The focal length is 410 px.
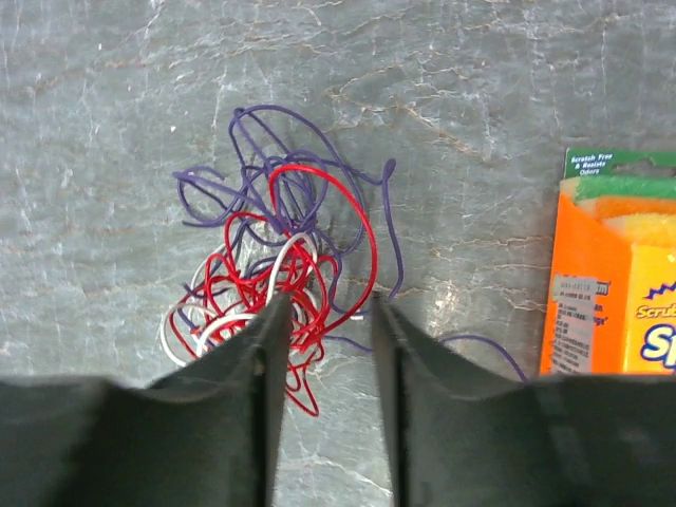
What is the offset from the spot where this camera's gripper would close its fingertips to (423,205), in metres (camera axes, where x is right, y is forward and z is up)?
(0.044, 0.050, 0.042)

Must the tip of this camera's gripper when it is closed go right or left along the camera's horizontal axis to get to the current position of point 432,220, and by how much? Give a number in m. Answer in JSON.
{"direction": "right", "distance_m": 0.049}

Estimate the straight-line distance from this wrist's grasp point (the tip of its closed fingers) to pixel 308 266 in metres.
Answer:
0.052

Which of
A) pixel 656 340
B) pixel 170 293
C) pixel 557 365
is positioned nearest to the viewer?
pixel 656 340

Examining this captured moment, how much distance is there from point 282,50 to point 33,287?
7.40 inches

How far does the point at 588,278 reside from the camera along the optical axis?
149 mm

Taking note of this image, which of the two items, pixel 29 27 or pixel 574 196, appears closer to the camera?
pixel 574 196

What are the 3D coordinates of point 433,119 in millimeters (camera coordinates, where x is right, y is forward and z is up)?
(47, 198, 65)

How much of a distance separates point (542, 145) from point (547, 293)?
0.227 ft

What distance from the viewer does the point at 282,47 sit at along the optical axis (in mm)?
208

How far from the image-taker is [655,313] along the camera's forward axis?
0.124 m

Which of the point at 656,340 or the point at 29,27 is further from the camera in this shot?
the point at 29,27

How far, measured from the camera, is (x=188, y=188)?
0.705 ft

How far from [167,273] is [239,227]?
0.152 feet

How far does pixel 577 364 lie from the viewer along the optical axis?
151 mm

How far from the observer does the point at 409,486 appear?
0.083 metres

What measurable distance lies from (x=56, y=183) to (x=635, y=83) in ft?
0.971

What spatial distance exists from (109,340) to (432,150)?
196 mm

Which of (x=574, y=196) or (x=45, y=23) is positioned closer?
(x=574, y=196)

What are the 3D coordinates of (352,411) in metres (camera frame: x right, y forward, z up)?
(0.008, 0.205, -0.078)

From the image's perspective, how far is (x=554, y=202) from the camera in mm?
192

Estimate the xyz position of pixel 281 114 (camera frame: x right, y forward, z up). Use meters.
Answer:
(-0.028, 0.208, 0.070)

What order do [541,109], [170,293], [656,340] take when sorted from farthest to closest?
[170,293] > [541,109] > [656,340]

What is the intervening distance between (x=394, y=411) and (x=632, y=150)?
6.74 inches

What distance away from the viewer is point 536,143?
0.192 meters

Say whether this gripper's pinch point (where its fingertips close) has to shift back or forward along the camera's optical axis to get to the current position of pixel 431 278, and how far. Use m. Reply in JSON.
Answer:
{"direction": "forward", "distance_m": 0.050}

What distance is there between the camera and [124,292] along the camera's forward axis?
0.220m
